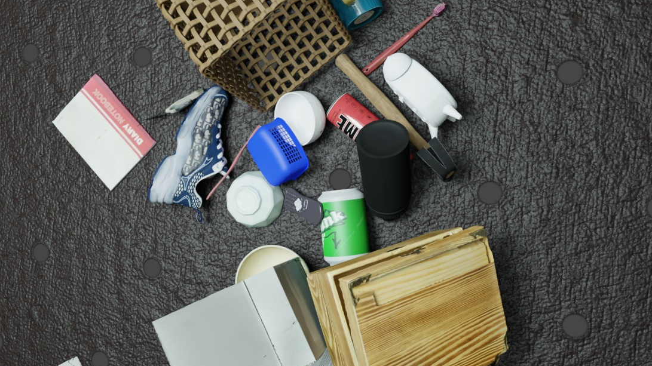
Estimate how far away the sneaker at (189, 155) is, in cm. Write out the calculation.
Edges: (220, 86), (164, 203)
Actual size parallel to the image plane ~ 26.0 cm
Apparent size = sqrt((220 - 164)**2 + (203 - 86)**2) = 130 px
Focal length ~ 550 px
Depth = focal length * actual size / apparent size = 550 * 26.0 / 130 = 110.0 cm
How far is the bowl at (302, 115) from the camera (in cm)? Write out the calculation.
Edges: (281, 96), (321, 135)
Actual size parallel to the image plane ~ 10.6 cm
Apparent size = sqrt((321 - 281)**2 + (135 - 96)**2) = 56 px
Depth = focal length * actual size / apparent size = 550 * 10.6 / 56 = 104.1 cm
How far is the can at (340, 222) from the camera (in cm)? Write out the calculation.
Edges: (340, 189), (347, 260)
Actual size parallel to the image plane ~ 13.4 cm
Apparent size = sqrt((347 - 340)**2 + (260 - 189)**2) = 71 px
Depth = focal length * actual size / apparent size = 550 * 13.4 / 71 = 103.8 cm
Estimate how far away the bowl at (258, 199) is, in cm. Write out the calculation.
Edges: (226, 199), (283, 199)
Actual size parallel to the image plane ~ 11.4 cm
Apparent size = 283 - 226 = 57 px
Depth = focal length * actual size / apparent size = 550 * 11.4 / 57 = 110.0 cm
